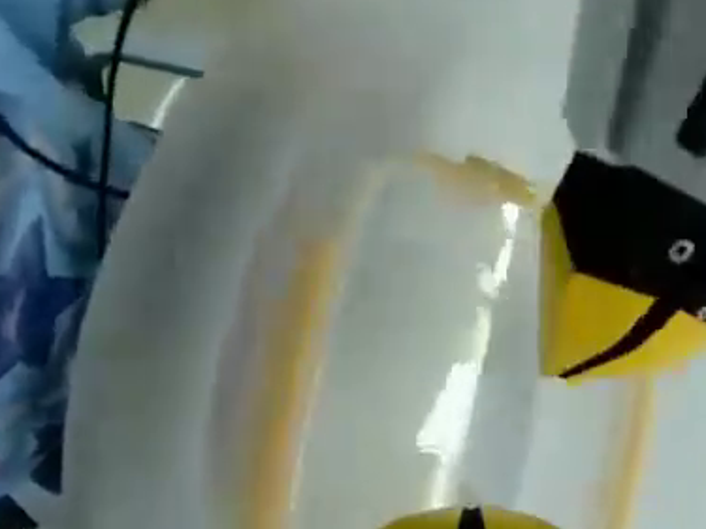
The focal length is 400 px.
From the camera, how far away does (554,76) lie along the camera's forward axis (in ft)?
0.857

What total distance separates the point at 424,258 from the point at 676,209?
158 mm

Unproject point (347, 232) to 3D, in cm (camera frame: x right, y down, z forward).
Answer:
(-0.3, -1.6, 20.5)

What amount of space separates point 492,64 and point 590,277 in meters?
0.250

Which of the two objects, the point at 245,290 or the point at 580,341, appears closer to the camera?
the point at 580,341

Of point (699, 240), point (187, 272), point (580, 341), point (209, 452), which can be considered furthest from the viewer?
point (187, 272)

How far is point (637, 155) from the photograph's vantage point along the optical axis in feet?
0.142

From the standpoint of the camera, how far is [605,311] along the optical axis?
2.52 inches

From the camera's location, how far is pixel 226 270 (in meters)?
0.193

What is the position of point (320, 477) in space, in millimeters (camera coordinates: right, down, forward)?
(-20, 99, 171)

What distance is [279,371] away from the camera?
0.599 feet

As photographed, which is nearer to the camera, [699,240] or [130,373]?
[699,240]

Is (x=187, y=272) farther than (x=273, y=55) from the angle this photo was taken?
No

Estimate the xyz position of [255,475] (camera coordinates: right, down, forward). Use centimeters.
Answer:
(-5.3, 9.6, 16.8)

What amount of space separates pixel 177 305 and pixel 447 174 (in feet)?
0.529

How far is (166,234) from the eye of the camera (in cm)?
19.4

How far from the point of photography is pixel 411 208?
8.37 inches

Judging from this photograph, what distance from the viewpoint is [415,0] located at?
262 millimetres

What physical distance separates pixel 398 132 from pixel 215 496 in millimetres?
217

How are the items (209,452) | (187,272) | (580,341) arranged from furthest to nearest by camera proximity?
(187,272), (209,452), (580,341)

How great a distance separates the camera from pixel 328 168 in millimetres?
213

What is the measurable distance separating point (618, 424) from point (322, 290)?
0.652ft

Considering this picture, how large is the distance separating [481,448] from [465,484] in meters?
0.021
